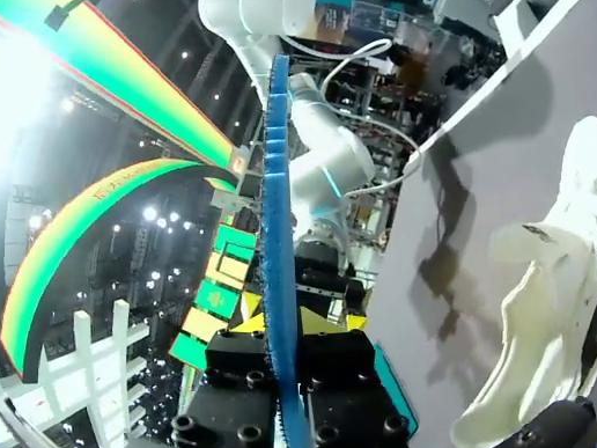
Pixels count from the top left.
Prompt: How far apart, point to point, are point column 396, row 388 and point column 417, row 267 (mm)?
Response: Somewhere around 295 mm.

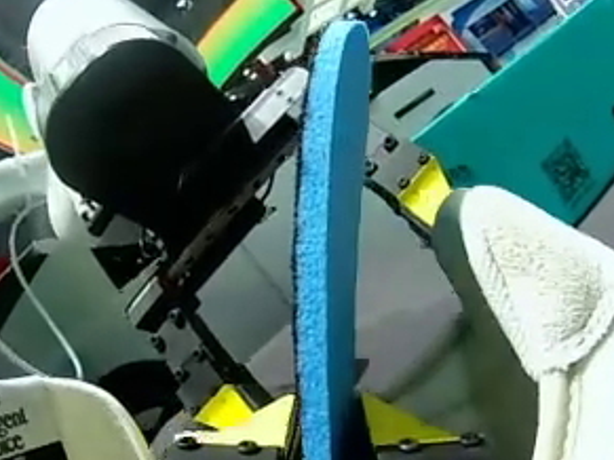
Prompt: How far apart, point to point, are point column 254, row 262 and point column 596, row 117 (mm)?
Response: Somewhere around 2308 mm.

